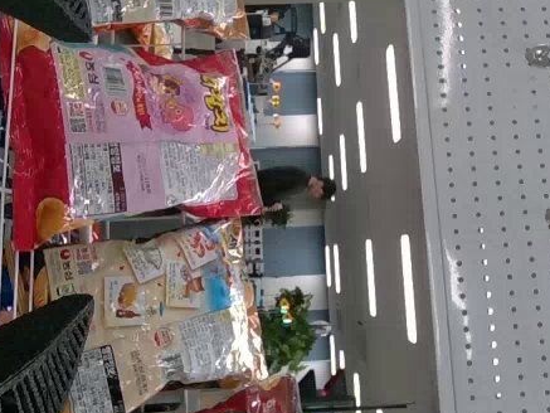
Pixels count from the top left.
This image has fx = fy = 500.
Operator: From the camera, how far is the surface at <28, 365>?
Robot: 11 cm.
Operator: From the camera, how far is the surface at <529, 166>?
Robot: 51 cm.
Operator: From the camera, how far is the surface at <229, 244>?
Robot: 49 cm.
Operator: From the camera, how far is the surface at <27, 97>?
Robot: 37 cm.
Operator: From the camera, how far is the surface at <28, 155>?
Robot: 37 cm.
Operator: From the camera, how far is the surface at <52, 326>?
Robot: 13 cm.
